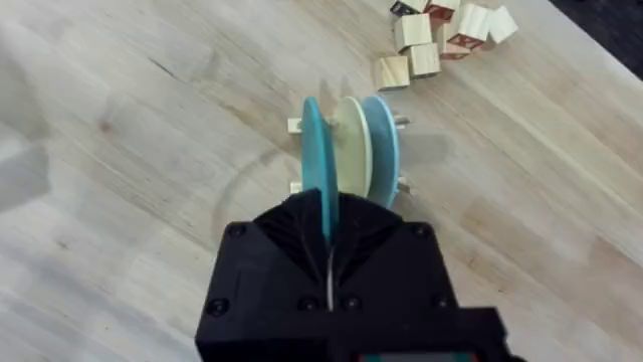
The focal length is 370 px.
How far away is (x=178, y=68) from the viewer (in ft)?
1.249

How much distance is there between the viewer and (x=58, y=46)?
14.42 inches

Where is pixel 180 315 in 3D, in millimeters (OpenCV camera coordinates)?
(-158, 152, 399)

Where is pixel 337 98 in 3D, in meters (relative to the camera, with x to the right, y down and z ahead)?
(0.012, -0.085, 0.402)

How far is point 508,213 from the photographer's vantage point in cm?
43.6

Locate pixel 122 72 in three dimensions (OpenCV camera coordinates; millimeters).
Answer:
(-208, -105, 375)

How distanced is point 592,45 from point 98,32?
0.547m

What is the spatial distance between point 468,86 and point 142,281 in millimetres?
418

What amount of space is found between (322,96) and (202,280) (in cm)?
23.8

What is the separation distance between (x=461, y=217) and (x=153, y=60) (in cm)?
37.9

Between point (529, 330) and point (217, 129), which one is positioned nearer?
point (217, 129)

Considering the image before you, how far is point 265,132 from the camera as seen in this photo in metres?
0.395

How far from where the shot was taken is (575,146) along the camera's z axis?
440 mm

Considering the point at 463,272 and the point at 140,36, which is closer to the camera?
the point at 140,36

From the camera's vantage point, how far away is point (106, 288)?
38.8 cm

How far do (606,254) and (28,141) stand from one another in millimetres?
667

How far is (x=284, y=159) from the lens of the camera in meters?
0.400

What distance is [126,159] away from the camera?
381mm

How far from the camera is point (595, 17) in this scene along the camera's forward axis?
142.7cm

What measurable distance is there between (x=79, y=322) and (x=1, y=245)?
11.0cm

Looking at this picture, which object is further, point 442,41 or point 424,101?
point 424,101
